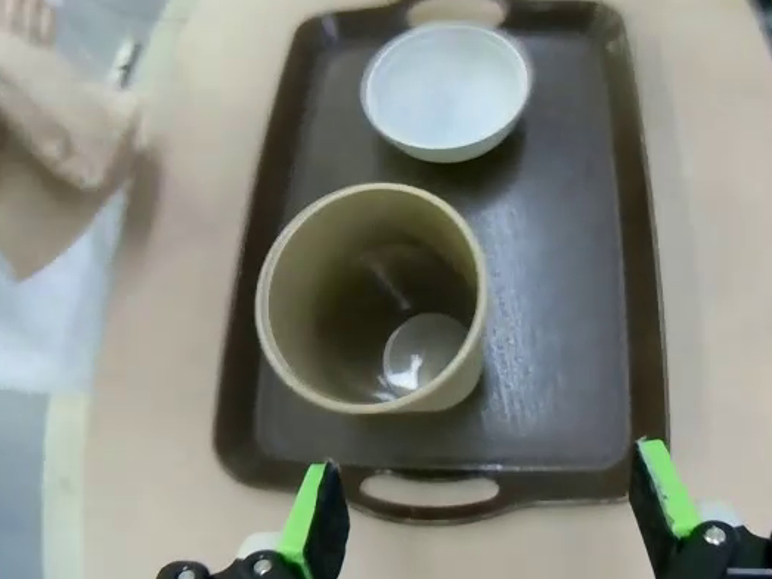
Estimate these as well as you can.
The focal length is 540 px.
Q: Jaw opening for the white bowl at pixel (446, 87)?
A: About 11.6 centimetres
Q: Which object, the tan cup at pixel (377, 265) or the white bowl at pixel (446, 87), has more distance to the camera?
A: The white bowl
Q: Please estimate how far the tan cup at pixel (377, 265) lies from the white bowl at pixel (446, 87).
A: About 19.1 centimetres
